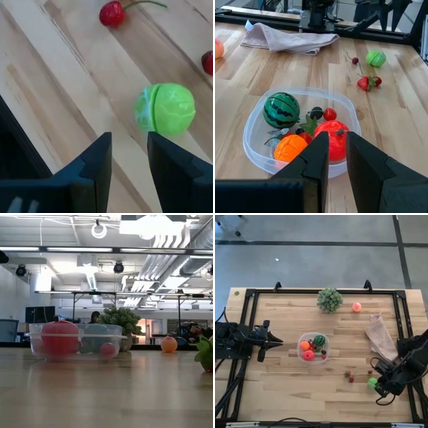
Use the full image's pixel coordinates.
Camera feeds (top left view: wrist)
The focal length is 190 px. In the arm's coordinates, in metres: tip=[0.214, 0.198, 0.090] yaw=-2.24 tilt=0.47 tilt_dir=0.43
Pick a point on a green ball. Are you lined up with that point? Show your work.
Green ball: at (166, 107)
Spot straight below the gripper: (153, 120)
Gap right in the image ≈ 0.011 m
Gap up in the image ≈ 0.011 m
Image right, in the arm's axes = (cos(yaw), sin(yaw)) = (cos(-2.24), sin(-2.24)) = (-0.620, -0.784)
Image up, in the arm's axes = (-sin(yaw), cos(yaw)) = (0.784, -0.620)
Move = gap right × image right + gap up × image up = 0.011 × (-0.620, -0.784) + 0.011 × (0.784, -0.620) = (0.002, -0.015) m
Target = tip + move = (0.214, 0.198) + (0.002, -0.015) = (0.216, 0.183) m
Distance to move = √(0.002² + (-0.015)²) = 0.015 m
Lined up (within 0.02 m)? 0.015 < 0.02, so yes
